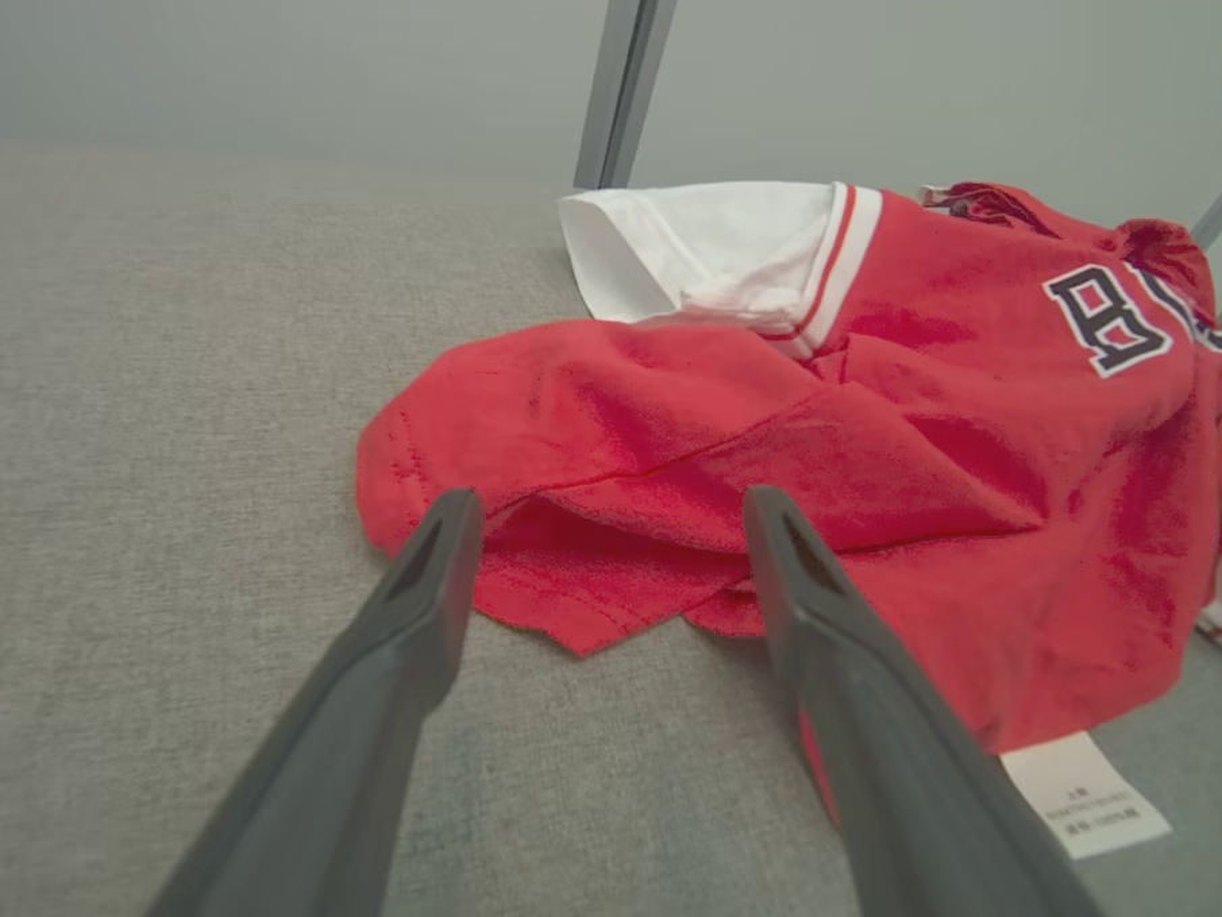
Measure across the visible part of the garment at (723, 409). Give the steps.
True size: about 22.9 cm
Edge pixels: (453, 350), (1219, 517)
Size in pixels = sqrt((1219 - 453)^2 + (517 - 350)^2) = 784 px
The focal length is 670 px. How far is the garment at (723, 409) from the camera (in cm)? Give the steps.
Distance from the camera = focal length * true size / size in pixels = 670 * 22.9 / 784 = 19.6 cm
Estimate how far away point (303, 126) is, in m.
0.572
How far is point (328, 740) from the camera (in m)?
0.064
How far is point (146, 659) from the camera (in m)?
0.139
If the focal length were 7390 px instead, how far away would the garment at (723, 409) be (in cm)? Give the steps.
Distance from the camera = focal length * true size / size in pixels = 7390 * 22.9 / 784 = 215.9 cm
